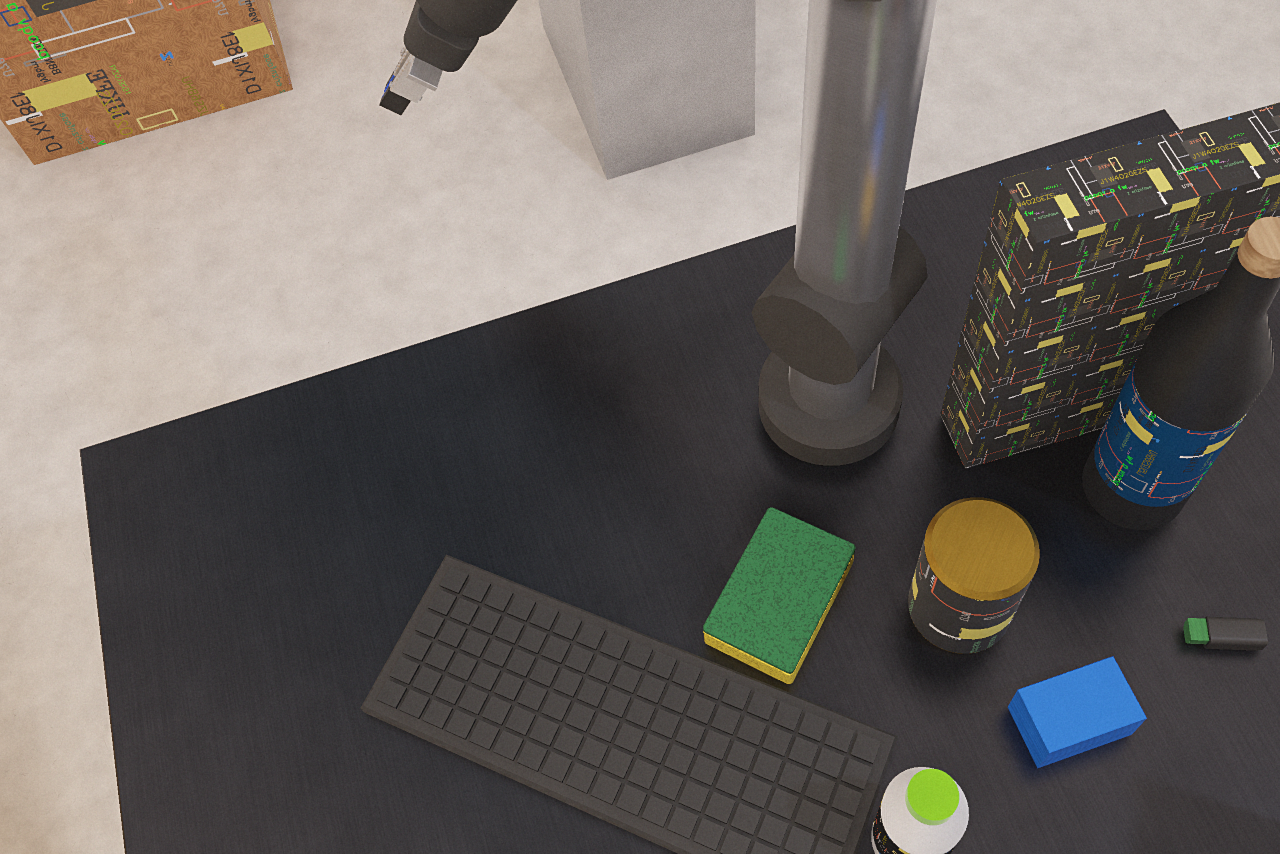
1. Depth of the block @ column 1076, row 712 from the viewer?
roughly 835 mm
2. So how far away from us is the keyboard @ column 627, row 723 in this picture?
roughly 882 mm
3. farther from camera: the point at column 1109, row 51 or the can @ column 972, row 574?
the point at column 1109, row 51
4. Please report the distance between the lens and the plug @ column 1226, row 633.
roughly 877 mm
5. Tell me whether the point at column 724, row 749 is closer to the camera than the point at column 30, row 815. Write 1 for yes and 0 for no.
1
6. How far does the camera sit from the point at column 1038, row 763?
roughly 853 mm
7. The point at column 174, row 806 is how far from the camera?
roughly 892 mm
